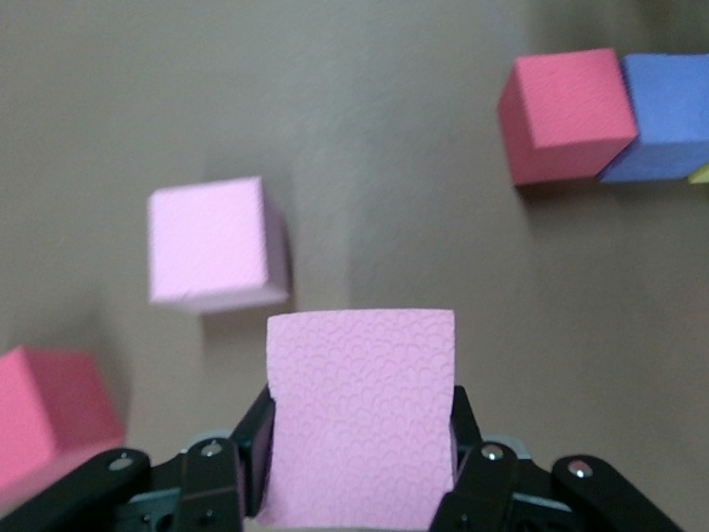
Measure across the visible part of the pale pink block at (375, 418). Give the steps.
True span ≈ 5.0 cm
Endpoints: (276, 416), (449, 420)
Span in the image = √((449 − 276)² + (420 − 416)²) = 173 px
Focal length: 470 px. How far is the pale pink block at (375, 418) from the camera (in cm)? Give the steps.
Distance = focal length × true span / span in the image = 470 × 5.0 / 173 = 13.6 cm
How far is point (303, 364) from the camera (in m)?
0.142
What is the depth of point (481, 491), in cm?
9.7
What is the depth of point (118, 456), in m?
0.111
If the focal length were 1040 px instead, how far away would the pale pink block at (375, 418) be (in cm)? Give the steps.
Distance = focal length × true span / span in the image = 1040 × 5.0 / 173 = 30.1 cm
